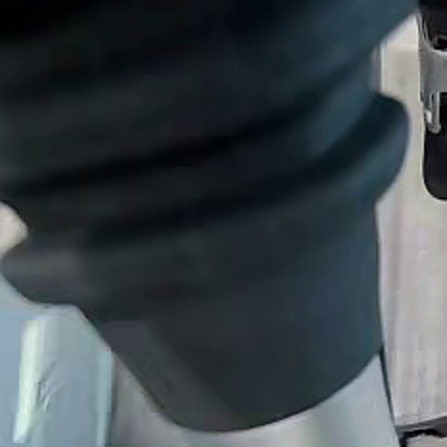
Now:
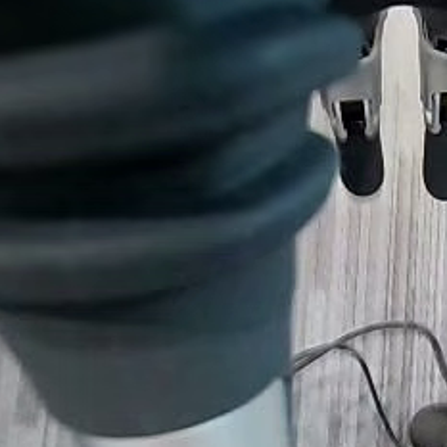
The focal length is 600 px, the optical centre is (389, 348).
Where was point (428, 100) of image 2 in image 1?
on the gripper
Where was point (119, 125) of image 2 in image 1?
on the gripper
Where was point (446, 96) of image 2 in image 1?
on the gripper
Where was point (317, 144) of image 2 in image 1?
on the gripper
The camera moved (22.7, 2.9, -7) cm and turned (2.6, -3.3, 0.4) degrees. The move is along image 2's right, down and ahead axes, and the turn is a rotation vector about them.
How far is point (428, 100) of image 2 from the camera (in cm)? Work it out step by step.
Match in image 1: it moves with the camera, so can't triangulate
Depth by eye: about 14.7 cm
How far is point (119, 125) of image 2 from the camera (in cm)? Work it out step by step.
Match in image 1: it moves with the camera, so can't triangulate
Depth by eye: about 4.7 cm
